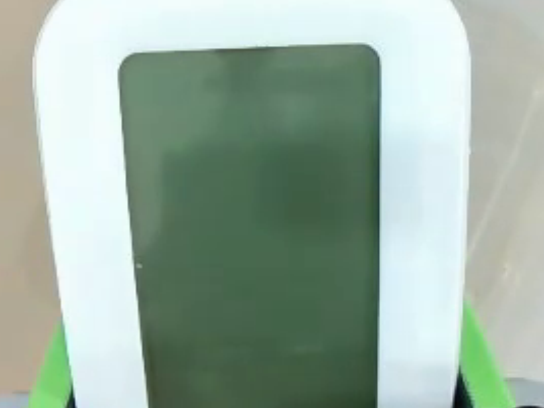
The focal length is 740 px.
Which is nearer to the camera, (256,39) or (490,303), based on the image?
(256,39)

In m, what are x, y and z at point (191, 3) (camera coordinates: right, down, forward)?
(-0.011, -0.028, 0.099)

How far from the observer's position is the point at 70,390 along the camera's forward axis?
4.62 inches

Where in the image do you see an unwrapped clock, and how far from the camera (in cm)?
[250,289], 11.0 cm

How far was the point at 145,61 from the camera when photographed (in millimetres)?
101

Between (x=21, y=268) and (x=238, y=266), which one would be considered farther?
(x=21, y=268)

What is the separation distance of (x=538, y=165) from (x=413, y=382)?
39.1 cm

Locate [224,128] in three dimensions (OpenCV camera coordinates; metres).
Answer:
(-0.007, -0.010, 0.104)

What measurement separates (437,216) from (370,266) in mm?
12

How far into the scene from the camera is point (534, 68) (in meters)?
0.476

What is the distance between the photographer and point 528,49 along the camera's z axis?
0.477 metres

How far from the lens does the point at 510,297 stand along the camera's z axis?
44.4 centimetres

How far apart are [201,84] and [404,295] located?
0.143ft

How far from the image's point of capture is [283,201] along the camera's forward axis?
106mm

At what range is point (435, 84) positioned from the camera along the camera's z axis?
102mm

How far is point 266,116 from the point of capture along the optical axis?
10.3cm

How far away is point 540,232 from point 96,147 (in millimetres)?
390
